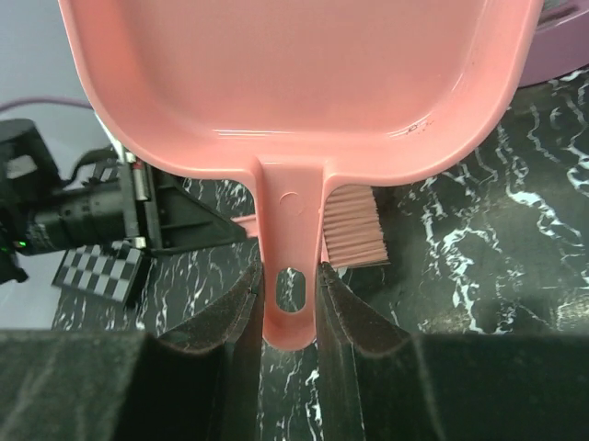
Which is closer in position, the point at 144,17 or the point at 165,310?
the point at 144,17

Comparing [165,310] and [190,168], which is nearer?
[190,168]

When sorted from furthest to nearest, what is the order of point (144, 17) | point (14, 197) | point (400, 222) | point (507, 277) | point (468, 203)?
point (400, 222) → point (468, 203) → point (507, 277) → point (14, 197) → point (144, 17)

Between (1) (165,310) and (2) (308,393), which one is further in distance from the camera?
(1) (165,310)

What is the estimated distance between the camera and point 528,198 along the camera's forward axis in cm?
36.9

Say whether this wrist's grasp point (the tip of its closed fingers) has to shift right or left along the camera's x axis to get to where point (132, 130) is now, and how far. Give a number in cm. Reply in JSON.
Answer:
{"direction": "left", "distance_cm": 5.6}

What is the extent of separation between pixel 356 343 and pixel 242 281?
58 mm

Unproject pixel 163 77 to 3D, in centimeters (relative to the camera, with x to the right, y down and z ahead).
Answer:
(-5.1, -5.7, 13.8)

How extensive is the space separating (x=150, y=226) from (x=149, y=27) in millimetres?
222

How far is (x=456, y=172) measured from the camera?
42.2cm

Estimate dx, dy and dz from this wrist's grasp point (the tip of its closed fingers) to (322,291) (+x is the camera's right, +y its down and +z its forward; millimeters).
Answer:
(10, 1, -36)

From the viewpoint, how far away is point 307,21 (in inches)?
5.04

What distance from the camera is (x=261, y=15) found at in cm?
12.7

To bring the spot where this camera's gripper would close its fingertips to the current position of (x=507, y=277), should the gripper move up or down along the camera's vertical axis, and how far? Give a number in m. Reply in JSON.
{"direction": "down", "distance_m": 0.033}

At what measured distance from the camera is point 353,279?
442 millimetres

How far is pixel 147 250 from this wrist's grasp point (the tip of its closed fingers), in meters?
0.216

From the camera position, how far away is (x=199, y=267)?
60.1cm

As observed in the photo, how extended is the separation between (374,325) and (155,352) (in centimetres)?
5.8

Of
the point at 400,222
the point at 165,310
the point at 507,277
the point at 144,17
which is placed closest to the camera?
the point at 144,17

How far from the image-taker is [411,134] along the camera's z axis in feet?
0.462

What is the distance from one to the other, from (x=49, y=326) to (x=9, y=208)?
627 millimetres

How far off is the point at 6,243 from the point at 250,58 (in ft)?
0.989

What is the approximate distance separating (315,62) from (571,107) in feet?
1.256

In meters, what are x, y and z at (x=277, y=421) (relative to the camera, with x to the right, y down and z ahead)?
(-0.021, 0.235, 0.427)

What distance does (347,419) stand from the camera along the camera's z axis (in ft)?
0.214

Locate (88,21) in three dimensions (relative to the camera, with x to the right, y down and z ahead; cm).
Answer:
(-6.6, -6.5, 11.4)

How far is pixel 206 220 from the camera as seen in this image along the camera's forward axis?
0.344 m
